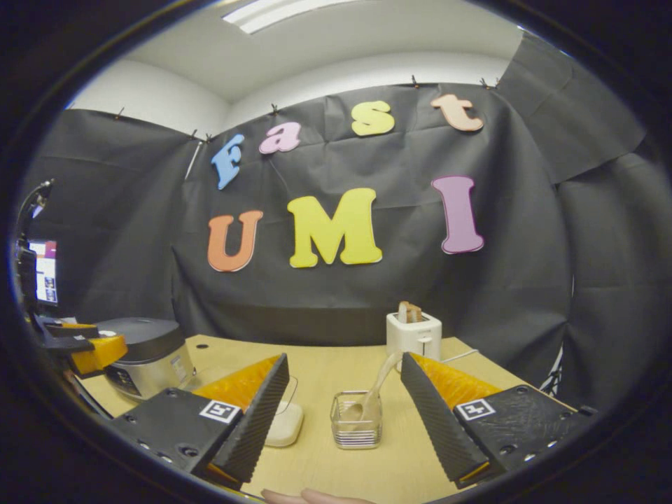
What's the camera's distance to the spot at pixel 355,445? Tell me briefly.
Depth: 21.6 centimeters.
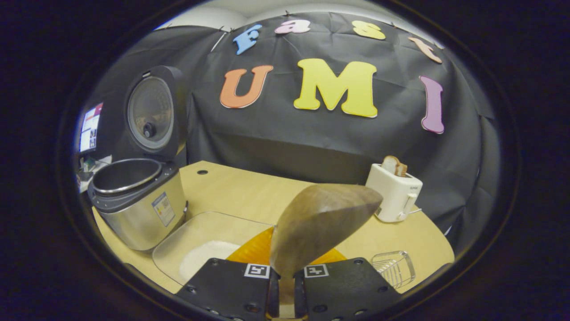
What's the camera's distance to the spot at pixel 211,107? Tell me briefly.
Depth: 75.5 centimeters.
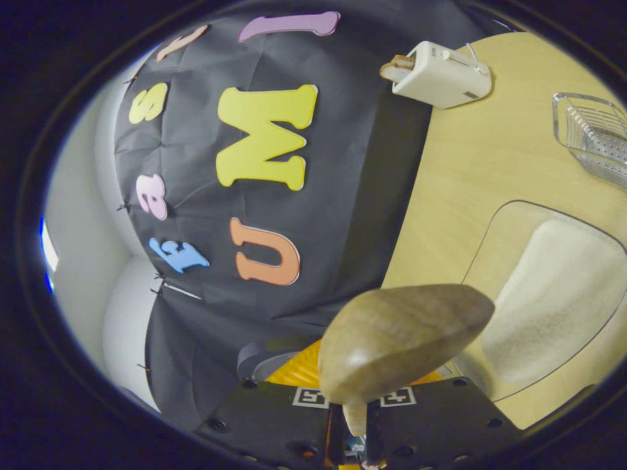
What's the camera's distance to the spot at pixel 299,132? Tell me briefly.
Depth: 55.1 centimeters.
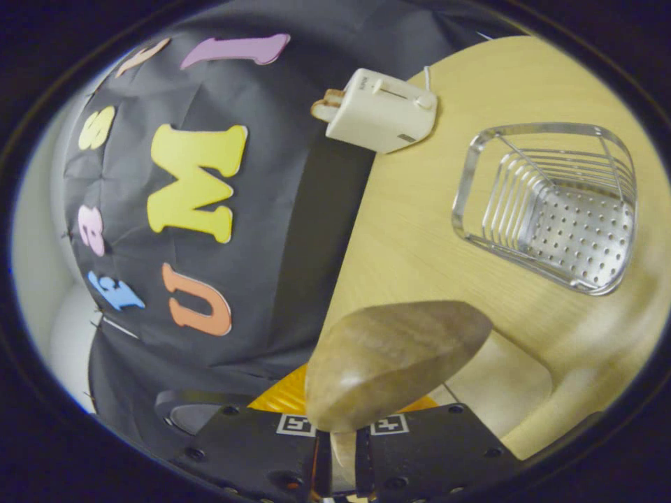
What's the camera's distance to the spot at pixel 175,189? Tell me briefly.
Depth: 51.4 centimeters.
